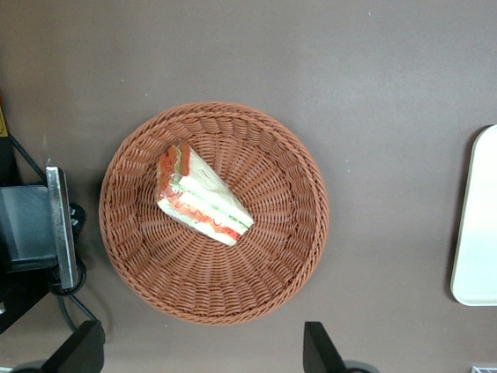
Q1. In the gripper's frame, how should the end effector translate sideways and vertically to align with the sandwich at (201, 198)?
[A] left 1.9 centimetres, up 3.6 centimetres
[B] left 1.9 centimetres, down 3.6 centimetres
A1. [A] left 1.9 centimetres, up 3.6 centimetres

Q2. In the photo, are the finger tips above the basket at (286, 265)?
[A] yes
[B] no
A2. [B] no

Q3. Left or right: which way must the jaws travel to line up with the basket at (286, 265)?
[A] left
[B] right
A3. [B] right

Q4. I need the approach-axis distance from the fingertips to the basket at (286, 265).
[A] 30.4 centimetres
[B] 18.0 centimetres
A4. [A] 30.4 centimetres

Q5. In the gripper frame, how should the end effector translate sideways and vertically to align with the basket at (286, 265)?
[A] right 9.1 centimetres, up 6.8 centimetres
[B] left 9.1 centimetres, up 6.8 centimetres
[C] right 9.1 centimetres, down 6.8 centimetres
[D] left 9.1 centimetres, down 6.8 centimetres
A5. [C] right 9.1 centimetres, down 6.8 centimetres

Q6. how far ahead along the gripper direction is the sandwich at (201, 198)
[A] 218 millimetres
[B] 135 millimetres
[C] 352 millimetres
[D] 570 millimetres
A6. [A] 218 millimetres

